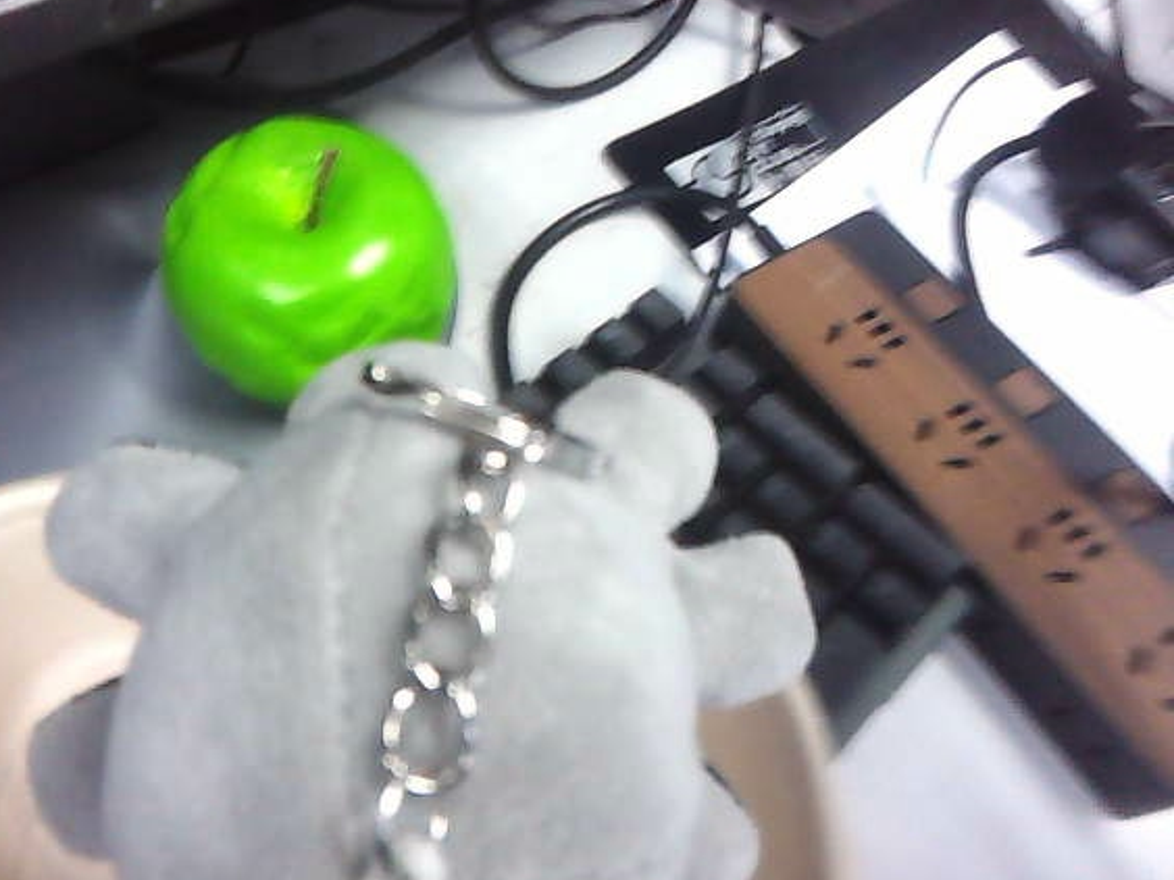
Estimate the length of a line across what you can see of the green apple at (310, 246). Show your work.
Real span: about 7.7 cm
Endpoints: (170, 305), (434, 196)
Span in pixels = sqrt((434 - 170)^2 + (305 - 196)^2) = 286 px
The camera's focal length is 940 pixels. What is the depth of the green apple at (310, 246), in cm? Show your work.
Distance from the camera = focal length * real span / span in pixels = 940 * 7.7 / 286 = 25.3 cm
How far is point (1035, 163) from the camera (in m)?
0.386
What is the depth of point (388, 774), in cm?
8.1
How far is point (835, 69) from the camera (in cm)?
42.4
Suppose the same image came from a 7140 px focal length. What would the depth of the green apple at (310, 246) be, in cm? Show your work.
Distance from the camera = focal length * real span / span in pixels = 7140 * 7.7 / 286 = 192.2 cm
